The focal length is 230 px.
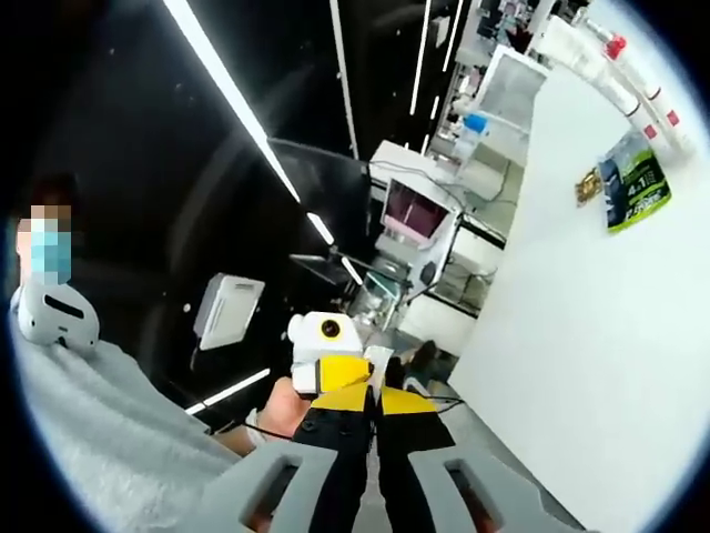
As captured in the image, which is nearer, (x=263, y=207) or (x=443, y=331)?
(x=443, y=331)

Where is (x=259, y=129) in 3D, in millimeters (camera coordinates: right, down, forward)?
(-916, -1230, 1494)

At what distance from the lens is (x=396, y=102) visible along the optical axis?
12.541 ft

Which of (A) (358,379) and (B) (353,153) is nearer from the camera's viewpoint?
(A) (358,379)

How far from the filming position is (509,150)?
2151 millimetres

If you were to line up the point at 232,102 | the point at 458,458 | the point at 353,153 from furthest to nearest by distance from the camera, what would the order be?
the point at 353,153 > the point at 232,102 > the point at 458,458

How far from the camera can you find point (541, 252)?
0.336 meters

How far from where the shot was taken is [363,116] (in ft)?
10.652

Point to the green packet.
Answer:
(635,191)

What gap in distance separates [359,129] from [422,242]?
11.344 ft

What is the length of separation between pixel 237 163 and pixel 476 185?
3197 millimetres

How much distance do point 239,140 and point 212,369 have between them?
119.92 inches

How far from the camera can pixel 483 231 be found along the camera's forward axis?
83.2 centimetres

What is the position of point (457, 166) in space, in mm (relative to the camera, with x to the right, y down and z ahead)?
(1438, -1843, 3353)

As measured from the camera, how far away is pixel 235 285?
2248 mm

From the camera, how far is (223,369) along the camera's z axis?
297.2 centimetres

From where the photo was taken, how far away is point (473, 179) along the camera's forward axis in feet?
10.049

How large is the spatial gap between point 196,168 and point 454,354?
2.667 m
